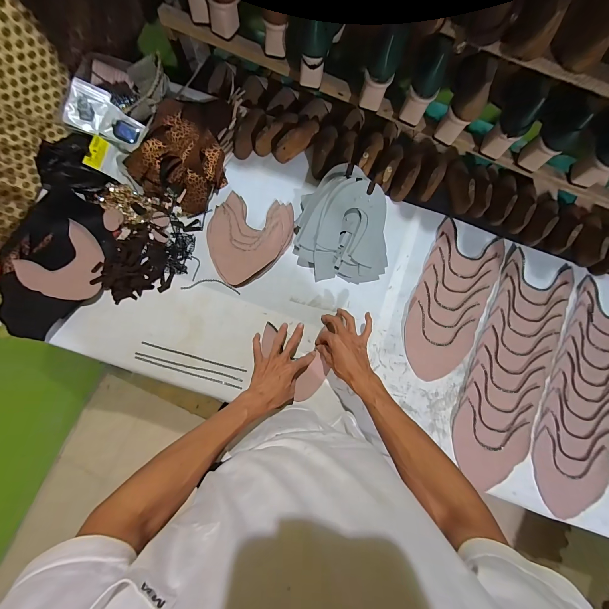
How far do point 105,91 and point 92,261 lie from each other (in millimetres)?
391

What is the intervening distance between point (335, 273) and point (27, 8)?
2.706 ft

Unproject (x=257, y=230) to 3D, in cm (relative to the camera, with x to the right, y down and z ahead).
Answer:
(-11.1, -17.6, 67.7)

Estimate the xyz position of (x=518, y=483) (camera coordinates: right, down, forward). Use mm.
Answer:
(463, 388, 620)

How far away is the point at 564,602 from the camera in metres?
0.244

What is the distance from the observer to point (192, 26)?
0.636 m

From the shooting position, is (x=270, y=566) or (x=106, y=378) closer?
(x=270, y=566)

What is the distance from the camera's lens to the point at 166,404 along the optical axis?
1371 millimetres

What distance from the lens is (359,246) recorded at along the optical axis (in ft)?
2.108

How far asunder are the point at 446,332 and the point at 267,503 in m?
0.544

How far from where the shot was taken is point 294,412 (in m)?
0.558

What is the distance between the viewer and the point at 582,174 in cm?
59.4

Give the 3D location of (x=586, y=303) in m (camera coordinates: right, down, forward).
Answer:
(0.669, -0.001, 0.680)

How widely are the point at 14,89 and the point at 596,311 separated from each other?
1.393 metres

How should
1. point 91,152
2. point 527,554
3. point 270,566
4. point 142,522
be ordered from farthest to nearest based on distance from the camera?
point 527,554 → point 91,152 → point 142,522 → point 270,566

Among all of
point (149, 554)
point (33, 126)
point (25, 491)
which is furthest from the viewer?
point (25, 491)

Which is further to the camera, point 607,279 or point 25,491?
point 25,491

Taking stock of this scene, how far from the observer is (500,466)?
24.47 inches

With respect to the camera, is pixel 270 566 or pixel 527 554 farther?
pixel 527 554

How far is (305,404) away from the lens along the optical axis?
624 mm

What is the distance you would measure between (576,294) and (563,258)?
0.301 feet

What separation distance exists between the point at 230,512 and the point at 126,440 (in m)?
1.358

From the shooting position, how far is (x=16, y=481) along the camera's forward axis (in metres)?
1.136
